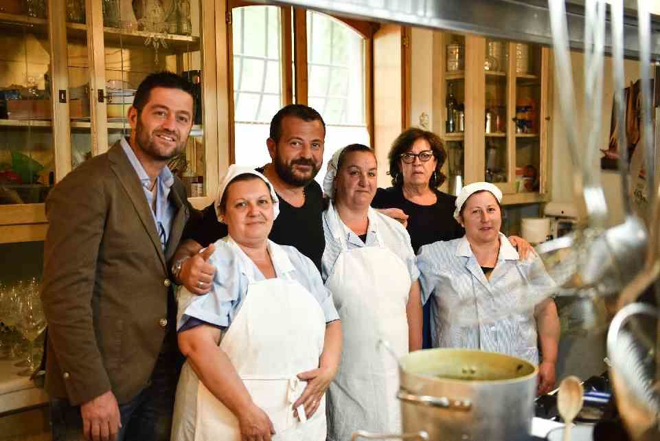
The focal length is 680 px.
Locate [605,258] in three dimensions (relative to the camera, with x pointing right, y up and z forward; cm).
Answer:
(34, -5, 84)

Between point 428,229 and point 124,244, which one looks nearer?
point 124,244

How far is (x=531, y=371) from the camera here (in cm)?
86

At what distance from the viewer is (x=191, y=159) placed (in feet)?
9.47

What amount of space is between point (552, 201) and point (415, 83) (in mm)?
1359

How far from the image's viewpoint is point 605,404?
1.49 meters

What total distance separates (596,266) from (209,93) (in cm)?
233

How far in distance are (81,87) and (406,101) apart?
194 centimetres

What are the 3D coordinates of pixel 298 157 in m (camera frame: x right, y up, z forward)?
(-0.10, 0.20, 2.19)

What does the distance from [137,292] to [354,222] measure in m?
0.81

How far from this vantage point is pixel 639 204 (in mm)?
2561

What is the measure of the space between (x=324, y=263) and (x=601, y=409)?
1024 millimetres

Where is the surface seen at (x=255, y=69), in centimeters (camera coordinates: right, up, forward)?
(-38, 78, 350)

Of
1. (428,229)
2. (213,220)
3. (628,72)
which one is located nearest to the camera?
(213,220)

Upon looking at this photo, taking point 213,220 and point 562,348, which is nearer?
point 213,220

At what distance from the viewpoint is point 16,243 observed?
292 cm

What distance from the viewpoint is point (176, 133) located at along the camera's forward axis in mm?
1927

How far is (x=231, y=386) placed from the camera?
1.75m

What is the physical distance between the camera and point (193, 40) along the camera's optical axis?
2.88m

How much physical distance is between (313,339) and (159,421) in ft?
1.78

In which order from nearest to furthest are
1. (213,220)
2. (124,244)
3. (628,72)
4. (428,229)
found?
(124,244), (213,220), (428,229), (628,72)

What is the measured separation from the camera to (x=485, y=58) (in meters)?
4.05

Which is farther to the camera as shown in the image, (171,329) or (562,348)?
(562,348)
